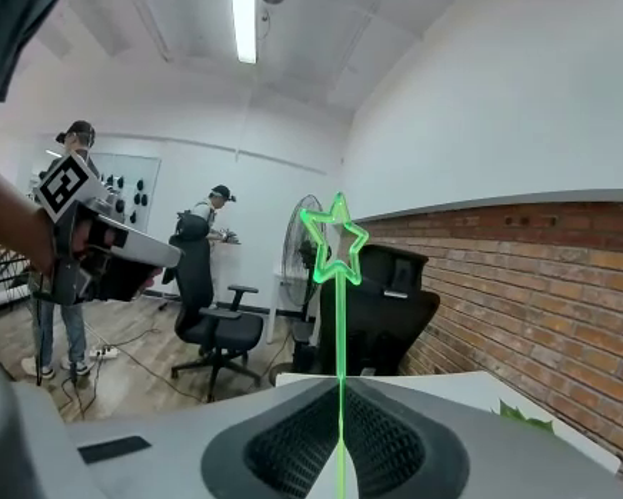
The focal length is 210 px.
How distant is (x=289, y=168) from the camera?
2.967 m

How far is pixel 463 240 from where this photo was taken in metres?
0.911

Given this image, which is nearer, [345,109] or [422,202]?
[422,202]

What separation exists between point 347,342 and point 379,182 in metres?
1.361

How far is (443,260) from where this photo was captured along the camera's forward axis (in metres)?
1.020

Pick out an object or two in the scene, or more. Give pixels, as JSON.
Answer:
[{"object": "thin green star stick", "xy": [340, 246]}]

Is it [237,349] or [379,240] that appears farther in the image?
[379,240]

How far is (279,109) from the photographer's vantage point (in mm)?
2912

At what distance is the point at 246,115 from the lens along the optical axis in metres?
2.838

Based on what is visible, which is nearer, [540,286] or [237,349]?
[540,286]

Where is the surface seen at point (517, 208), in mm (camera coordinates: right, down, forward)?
(814, -195, 641)

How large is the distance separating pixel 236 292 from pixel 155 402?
978mm

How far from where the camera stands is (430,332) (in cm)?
98.0

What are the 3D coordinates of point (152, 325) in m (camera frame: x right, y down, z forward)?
(-1.728, 0.752, 2.004)

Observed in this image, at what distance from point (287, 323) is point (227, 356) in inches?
48.11

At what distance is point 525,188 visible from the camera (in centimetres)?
52.1

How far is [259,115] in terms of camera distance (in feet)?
9.404

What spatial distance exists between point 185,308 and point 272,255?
5.660 feet
